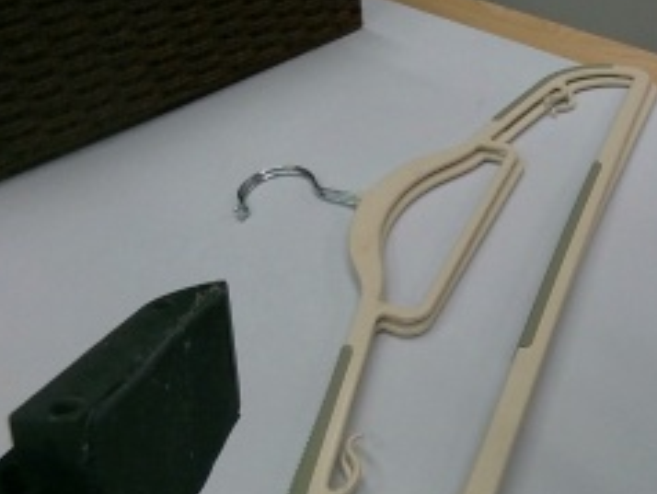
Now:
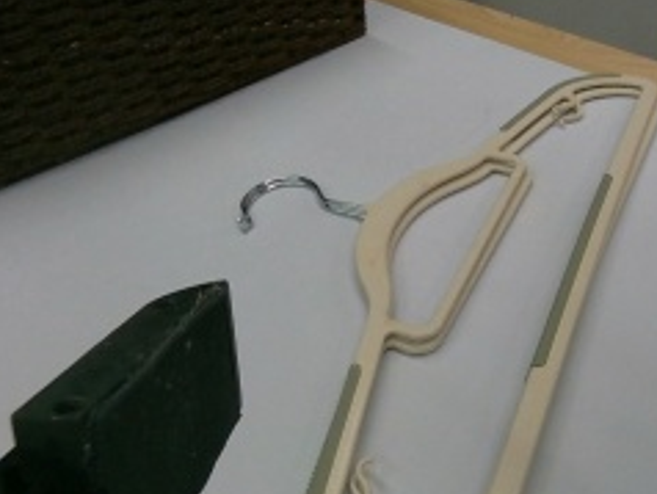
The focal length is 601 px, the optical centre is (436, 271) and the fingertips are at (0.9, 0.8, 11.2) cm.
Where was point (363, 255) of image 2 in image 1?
[356, 241]
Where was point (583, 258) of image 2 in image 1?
[571, 243]
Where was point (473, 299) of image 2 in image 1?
[463, 283]
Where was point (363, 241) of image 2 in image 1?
[356, 228]
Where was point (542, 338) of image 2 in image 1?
[528, 320]
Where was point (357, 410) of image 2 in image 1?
[348, 389]
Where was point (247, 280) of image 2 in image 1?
[242, 266]
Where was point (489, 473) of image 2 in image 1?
[475, 449]
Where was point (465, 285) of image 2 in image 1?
[455, 269]
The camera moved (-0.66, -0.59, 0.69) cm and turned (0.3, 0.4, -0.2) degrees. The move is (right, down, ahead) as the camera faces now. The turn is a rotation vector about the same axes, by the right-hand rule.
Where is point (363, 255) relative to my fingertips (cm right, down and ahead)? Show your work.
Same point in image 1: (356, 241)
Lens distortion: small
Without the rotation = (356, 241) rotated by (-0.3, -0.4, 0.2) degrees = (352, 244)
Parallax in x = 352 - 363 = -11 px
Pixels from centre = 352 - 436 = -84 px
Depth = (focal length * move right - pixels from centre * move ahead) / parallax = (601 * (-0.66) - (-84) * 0.69) / (-11) = (-396.66 - (-57.96)) / (-11) = -338.7 / (-11) = 30.8 cm
Right of the camera = (x - centre x) * depth / focal length = (363 - 436) * 30.8 / 601 = -3.7 cm
Down from the camera = (y - centre y) * depth / focal length = (255 - 271) * 30.8 / 601 = -0.8 cm
Offset = (right, down, depth) - fingertips = (-3.7, -0.8, 30.8) - (0.9, 0.8, 11.2) = (-4.6, -1.6, 19.6) cm
Is that point where the fingertips would close? no
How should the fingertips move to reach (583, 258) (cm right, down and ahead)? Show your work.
Same point in image 1: (571, 243)
Lens distortion: small
Without the rotation = (571, 243) rotated by (-0.3, -0.4, 0.2) degrees = (567, 247)
Parallax in x = 567 - 583 = -16 px
Pixels from centre = 567 - 436 = 131 px
Depth = (focal length * move right - pixels from centre * move ahead) / parallax = (601 * (-0.66) - 131 * 0.69) / (-16) = (-396.66 - 90.39) / (-16) = -487.05 / (-16) = 30.4 cm
Right of the camera = (x - centre x) * depth / focal length = (583 - 436) * 30.4 / 601 = 7.4 cm
Down from the camera = (y - centre y) * depth / focal length = (258 - 271) * 30.4 / 601 = -0.7 cm
Offset = (right, down, depth) - fingertips = (7.4, -0.7, 30.4) - (0.9, 0.8, 11.2) = (6.5, -1.5, 19.2) cm
Is that point where the fingertips would close? no
